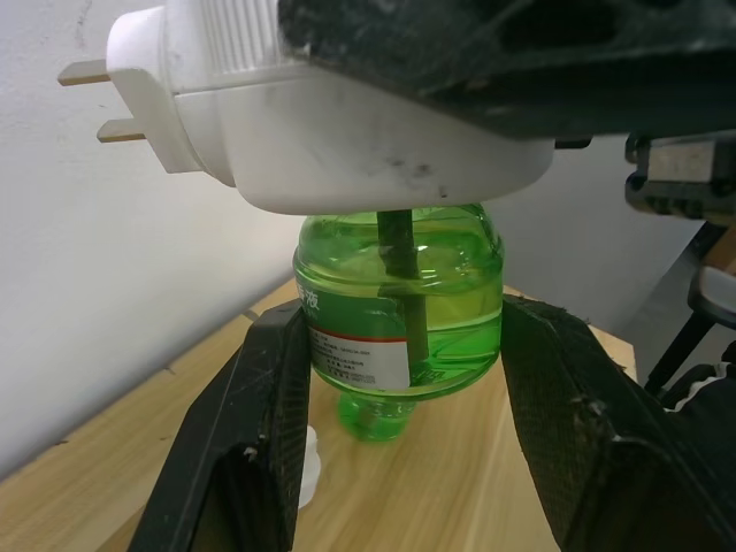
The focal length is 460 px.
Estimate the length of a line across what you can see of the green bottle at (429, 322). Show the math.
Physical span: about 3.5 cm
Opposite edges: (311, 331), (501, 317)
Span in the image = sqrt((501 - 311)^2 + (331 - 317)^2) = 191 px
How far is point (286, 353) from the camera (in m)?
0.074
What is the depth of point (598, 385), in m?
0.062
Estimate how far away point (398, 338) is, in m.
0.077
